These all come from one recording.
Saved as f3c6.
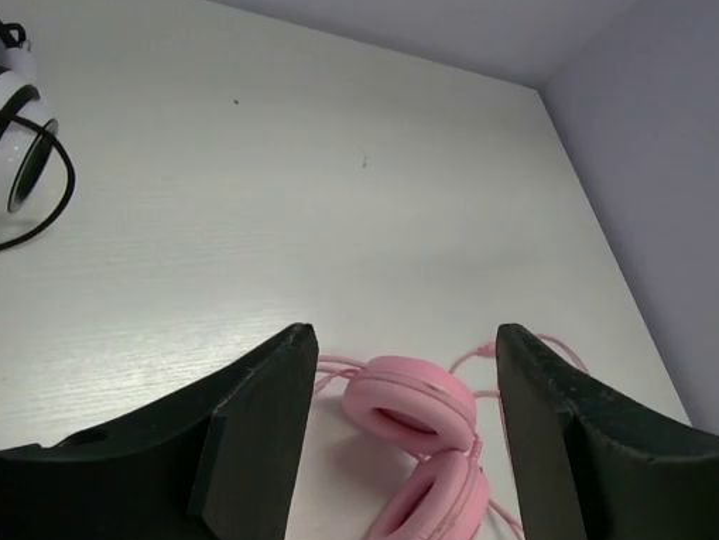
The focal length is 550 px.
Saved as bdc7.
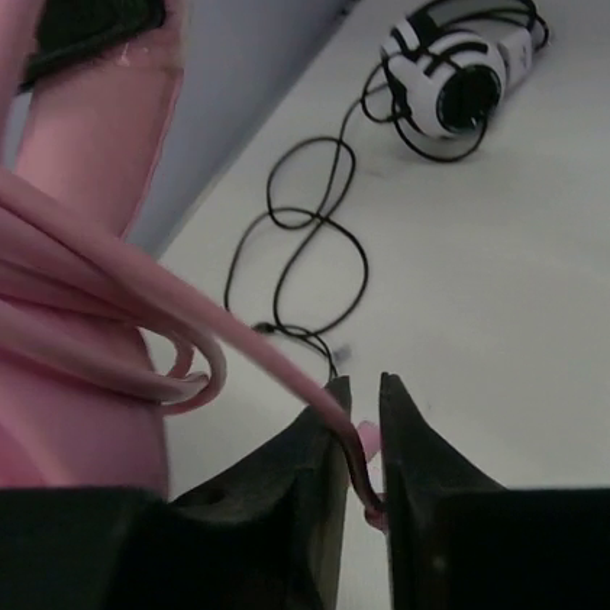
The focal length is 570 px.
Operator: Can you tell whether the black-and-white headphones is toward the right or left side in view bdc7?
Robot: right
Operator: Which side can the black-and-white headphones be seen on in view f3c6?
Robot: left
